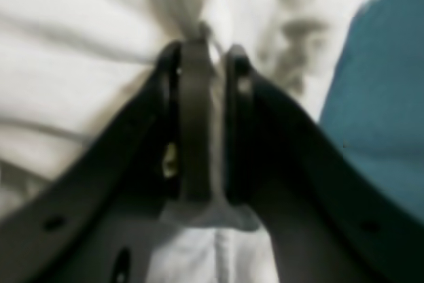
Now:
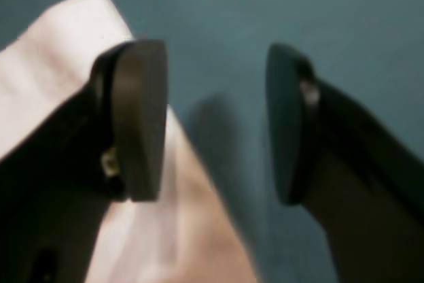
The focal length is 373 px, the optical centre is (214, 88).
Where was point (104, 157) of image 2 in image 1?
on the gripper
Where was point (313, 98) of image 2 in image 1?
on the gripper
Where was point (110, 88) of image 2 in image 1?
on the gripper
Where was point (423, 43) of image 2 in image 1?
out of view
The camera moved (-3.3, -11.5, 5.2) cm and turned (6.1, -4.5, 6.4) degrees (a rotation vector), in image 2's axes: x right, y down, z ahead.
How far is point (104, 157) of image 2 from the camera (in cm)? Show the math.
In image 1: it moves with the camera, so can't triangulate
Depth ≈ 9.2 cm
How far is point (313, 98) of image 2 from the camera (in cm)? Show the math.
In image 1: it moves with the camera, so can't triangulate
Depth ≈ 8.7 cm
